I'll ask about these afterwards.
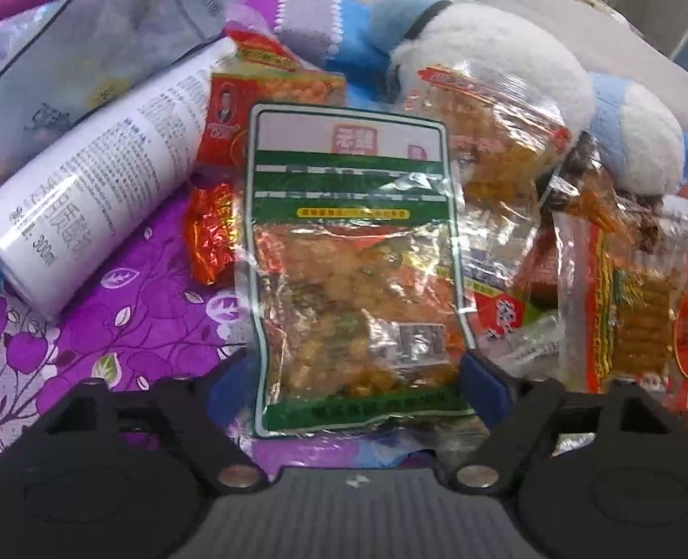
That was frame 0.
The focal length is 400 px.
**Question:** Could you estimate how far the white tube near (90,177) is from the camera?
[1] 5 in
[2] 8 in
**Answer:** 1

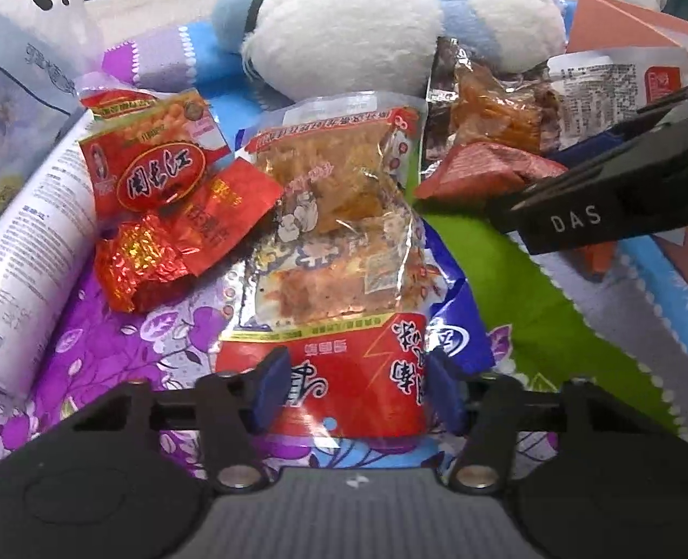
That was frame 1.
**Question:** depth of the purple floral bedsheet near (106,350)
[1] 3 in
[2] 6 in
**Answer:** 2

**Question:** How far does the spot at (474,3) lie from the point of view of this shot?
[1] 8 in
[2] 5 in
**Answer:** 1

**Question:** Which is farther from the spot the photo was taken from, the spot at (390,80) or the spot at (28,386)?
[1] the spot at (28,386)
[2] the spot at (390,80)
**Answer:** 2

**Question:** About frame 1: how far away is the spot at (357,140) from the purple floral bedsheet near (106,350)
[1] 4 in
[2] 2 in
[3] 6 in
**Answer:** 3

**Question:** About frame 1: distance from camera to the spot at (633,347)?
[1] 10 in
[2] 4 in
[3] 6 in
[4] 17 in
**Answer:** 3

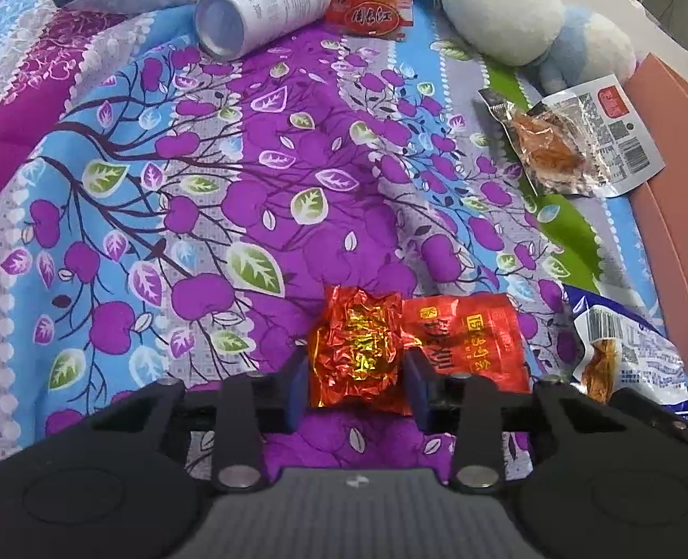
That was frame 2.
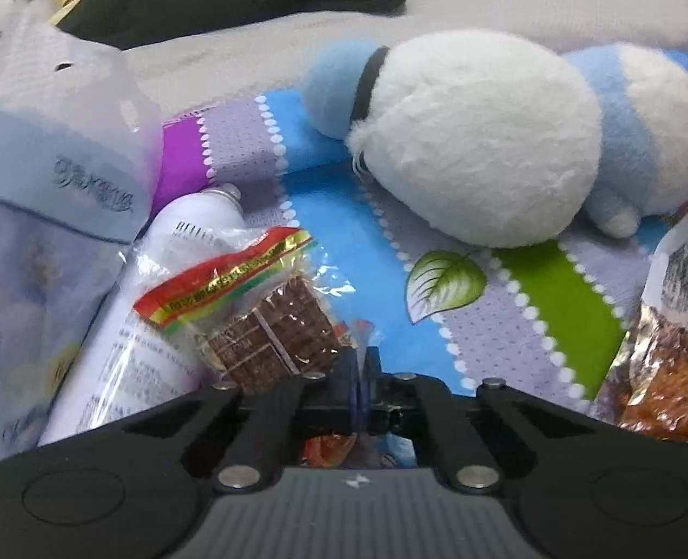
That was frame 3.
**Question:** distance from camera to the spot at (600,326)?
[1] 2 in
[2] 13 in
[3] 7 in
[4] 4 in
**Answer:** 3

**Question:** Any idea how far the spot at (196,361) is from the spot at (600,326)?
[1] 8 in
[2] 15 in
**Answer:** 1

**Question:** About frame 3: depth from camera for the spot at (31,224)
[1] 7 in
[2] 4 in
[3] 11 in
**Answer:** 2

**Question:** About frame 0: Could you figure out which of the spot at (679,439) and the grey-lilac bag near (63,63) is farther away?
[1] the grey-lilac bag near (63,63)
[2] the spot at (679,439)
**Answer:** 1

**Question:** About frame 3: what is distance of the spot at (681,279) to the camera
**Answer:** 6 in

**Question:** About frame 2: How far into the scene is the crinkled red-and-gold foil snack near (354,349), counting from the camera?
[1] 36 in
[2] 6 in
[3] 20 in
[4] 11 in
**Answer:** 2

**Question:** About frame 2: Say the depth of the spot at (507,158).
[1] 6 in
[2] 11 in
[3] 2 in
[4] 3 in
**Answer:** 2

